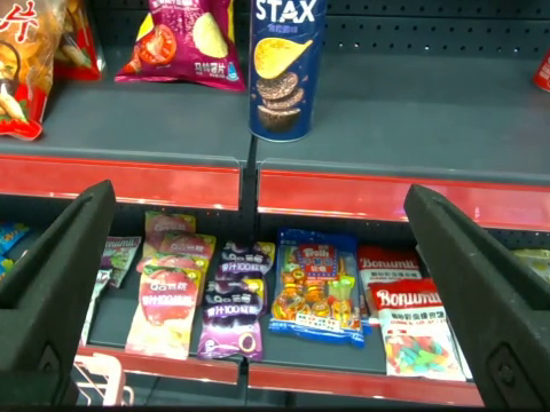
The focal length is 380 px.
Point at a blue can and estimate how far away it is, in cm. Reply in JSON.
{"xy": [287, 21], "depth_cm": 30.8}
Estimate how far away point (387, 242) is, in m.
0.81
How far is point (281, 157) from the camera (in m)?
0.36
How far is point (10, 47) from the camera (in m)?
0.40
